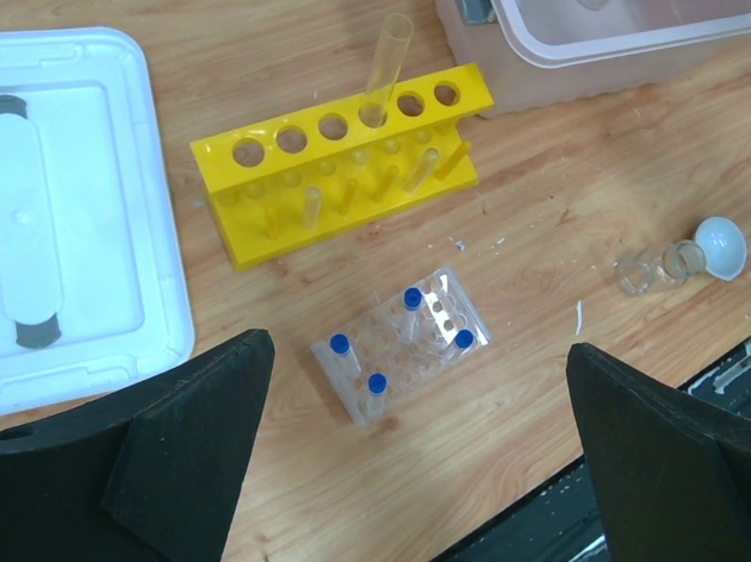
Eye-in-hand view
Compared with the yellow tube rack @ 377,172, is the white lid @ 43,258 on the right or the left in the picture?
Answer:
Left.
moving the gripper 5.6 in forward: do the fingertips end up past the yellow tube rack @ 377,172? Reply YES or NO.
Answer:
NO.
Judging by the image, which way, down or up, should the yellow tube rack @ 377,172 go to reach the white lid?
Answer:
Down.
